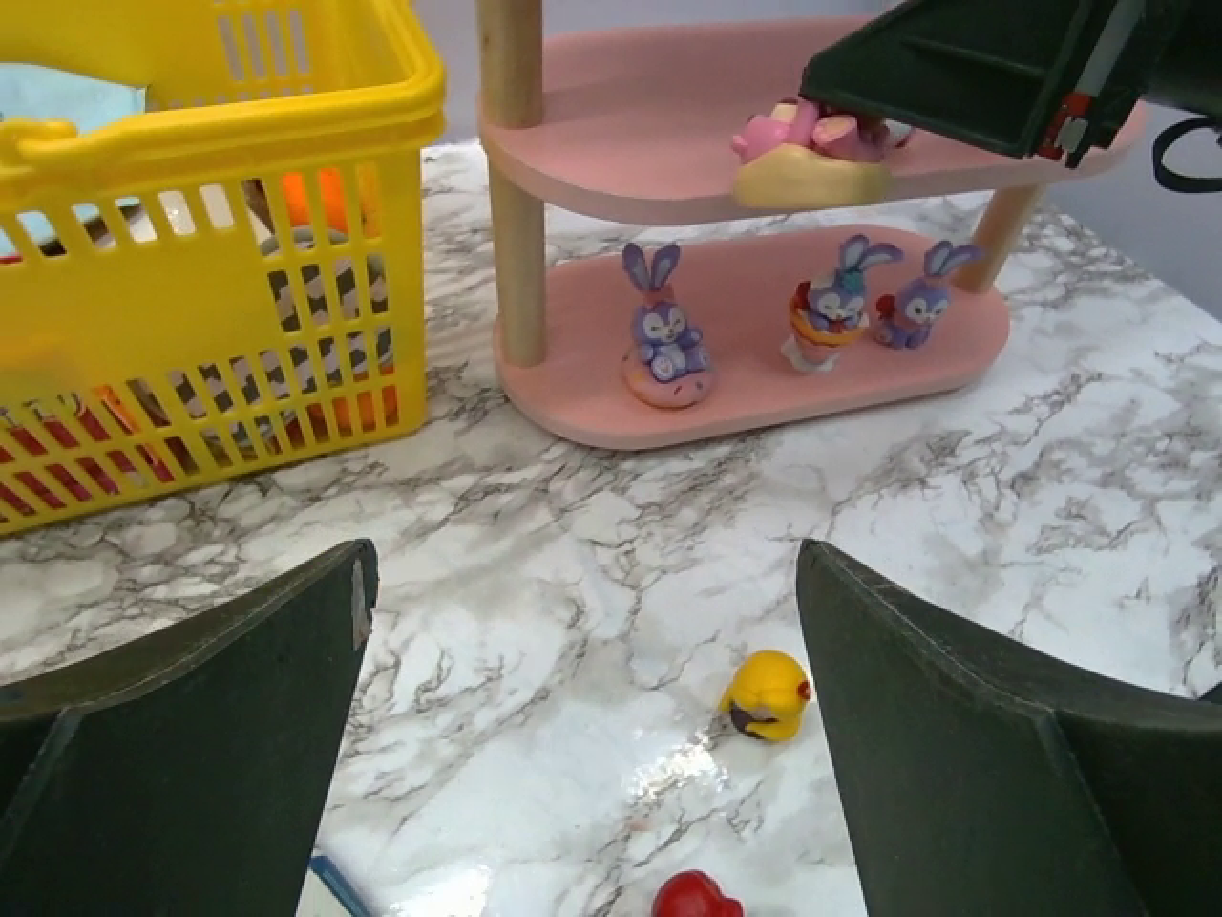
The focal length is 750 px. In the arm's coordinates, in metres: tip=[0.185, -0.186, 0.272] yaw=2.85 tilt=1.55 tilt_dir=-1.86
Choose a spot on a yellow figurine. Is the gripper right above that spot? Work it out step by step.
Yellow figurine: at (768, 694)
Where the gripper would land: (563, 853)
Gap right in the picture: about 0.092 m
Gap up in the picture: about 0.058 m
Picture right, in the arm's axes = (cos(yaw), sin(yaw)) = (cos(2.85), sin(2.85)) = (-0.958, 0.287)
Picture up, in the arm's axes = (-sin(yaw), cos(yaw)) = (-0.287, -0.958)
Move = gap right * picture right + gap up * picture up = 0.092 * (-0.958, 0.287) + 0.058 * (-0.287, -0.958) = (-0.105, -0.029) m
New position = tip + move = (0.185, -0.186) + (-0.105, -0.029) = (0.080, -0.215) m
Distance to move = sqrt((-0.105)^2 + (-0.029)^2) = 0.109 m
Lined up (within 0.02 m)? 0.109 >= 0.02, so no
